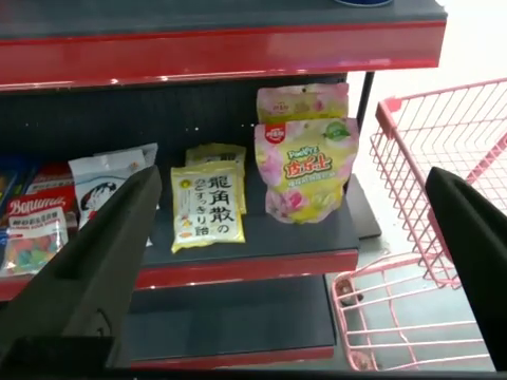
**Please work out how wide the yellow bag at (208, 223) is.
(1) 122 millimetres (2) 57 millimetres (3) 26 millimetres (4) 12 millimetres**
(1) 122 millimetres

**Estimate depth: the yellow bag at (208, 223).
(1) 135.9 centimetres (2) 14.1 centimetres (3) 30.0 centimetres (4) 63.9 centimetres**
(4) 63.9 centimetres

